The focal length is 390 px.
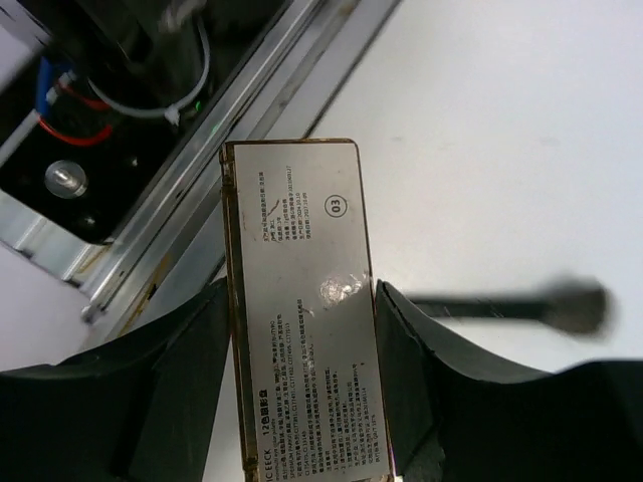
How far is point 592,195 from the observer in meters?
0.26

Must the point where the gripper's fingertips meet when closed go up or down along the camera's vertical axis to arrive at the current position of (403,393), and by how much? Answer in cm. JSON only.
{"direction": "down", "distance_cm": 1.9}

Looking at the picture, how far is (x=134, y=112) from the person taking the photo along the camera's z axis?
0.678 feet

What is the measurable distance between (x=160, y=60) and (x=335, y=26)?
5.15 inches

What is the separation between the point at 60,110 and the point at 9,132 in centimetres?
3.0

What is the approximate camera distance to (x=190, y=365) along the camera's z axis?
96mm

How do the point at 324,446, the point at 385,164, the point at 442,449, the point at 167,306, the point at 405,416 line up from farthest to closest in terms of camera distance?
the point at 385,164 → the point at 167,306 → the point at 324,446 → the point at 405,416 → the point at 442,449

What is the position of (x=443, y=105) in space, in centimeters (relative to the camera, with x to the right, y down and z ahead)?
(8.0, -9.3, 25.9)

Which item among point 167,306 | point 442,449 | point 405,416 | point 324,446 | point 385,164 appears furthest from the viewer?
point 385,164

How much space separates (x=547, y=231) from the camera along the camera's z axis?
0.26m

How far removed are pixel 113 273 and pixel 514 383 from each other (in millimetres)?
224

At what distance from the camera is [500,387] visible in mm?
45

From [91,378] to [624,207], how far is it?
322mm

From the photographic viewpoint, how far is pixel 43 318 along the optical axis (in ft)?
0.68

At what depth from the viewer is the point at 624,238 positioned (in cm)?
26.3

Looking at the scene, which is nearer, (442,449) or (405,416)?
(442,449)

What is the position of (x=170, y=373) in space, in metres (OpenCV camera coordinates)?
(-0.032, 0.027, 0.083)

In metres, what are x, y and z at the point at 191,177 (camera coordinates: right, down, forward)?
(-0.077, -0.041, 0.231)

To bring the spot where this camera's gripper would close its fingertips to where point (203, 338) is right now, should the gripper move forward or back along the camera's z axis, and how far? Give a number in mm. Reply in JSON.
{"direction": "back", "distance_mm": 44}

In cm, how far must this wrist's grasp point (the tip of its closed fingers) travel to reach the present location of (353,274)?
2.1

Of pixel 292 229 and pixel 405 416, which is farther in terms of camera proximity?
pixel 292 229

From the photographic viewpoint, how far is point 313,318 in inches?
5.28

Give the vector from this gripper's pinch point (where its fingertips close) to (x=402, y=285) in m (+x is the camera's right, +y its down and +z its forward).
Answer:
(0.055, 0.007, 0.089)

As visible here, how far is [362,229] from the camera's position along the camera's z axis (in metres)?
0.14

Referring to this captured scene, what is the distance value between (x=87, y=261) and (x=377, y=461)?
18.2cm

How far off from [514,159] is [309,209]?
18.5 cm

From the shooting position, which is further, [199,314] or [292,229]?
[292,229]
